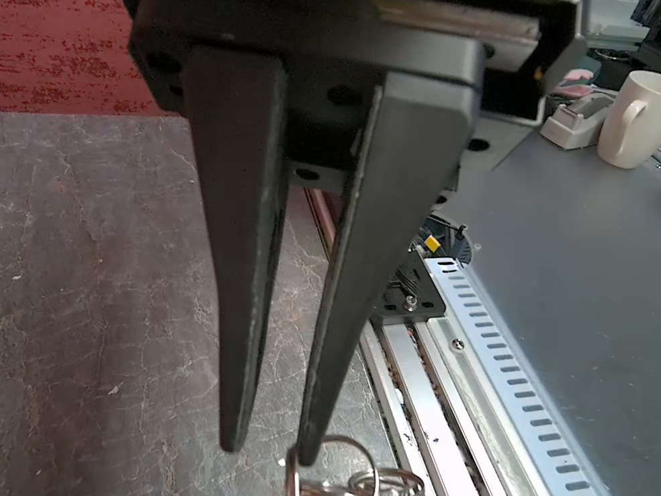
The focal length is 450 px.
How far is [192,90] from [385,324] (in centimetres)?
32.1

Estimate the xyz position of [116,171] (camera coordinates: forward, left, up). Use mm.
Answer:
(481, 234, 78)

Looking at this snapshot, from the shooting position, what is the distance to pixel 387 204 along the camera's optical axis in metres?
0.093

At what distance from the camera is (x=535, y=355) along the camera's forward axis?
39.6 centimetres

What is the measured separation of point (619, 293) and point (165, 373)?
1.433 ft

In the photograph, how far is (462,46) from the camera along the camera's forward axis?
94 mm

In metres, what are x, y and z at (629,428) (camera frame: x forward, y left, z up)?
(0.358, -0.224, -0.129)

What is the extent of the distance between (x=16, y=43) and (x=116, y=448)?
0.515 metres

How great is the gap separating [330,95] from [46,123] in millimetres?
553

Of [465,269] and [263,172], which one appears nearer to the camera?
[263,172]

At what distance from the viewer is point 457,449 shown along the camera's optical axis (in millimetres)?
321

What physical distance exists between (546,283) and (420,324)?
6.06 inches

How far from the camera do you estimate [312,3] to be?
0.306 feet

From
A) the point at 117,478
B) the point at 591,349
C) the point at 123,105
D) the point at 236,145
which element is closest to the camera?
the point at 236,145

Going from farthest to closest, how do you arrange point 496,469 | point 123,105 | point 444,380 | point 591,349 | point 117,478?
point 123,105 > point 591,349 > point 444,380 > point 496,469 > point 117,478

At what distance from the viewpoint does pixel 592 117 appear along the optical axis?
680 mm

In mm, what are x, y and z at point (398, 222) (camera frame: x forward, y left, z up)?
(94, -13, 5)

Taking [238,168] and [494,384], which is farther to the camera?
[494,384]

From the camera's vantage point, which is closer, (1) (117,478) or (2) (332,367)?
(2) (332,367)

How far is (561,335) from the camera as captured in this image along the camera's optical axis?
1.370 ft

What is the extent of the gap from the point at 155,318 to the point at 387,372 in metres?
0.188

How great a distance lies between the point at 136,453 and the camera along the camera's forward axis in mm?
274

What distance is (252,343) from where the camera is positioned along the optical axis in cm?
9.6
